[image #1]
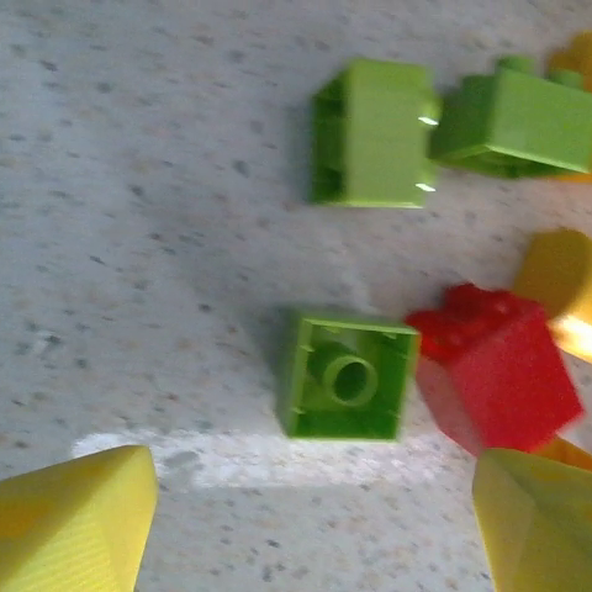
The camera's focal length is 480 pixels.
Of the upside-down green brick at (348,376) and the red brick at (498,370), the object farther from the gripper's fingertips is the red brick.
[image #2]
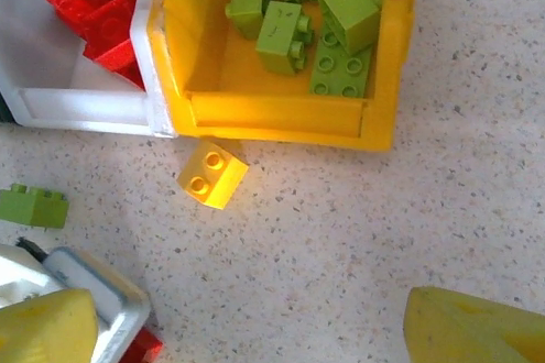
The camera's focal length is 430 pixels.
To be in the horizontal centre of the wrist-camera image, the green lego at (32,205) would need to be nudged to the right.
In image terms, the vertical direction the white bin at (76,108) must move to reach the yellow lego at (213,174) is down.
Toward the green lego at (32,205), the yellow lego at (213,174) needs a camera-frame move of 5 in to the left, 1 in down and 1 in forward.
